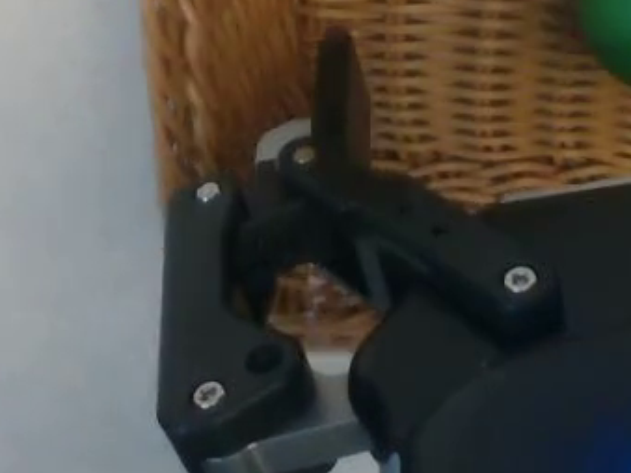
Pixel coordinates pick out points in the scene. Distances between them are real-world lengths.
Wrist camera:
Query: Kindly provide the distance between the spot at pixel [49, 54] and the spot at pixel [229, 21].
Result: 8.6 centimetres
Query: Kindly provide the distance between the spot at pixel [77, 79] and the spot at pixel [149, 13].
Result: 9.4 centimetres
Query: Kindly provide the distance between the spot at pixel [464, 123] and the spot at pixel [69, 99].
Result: 11.6 centimetres
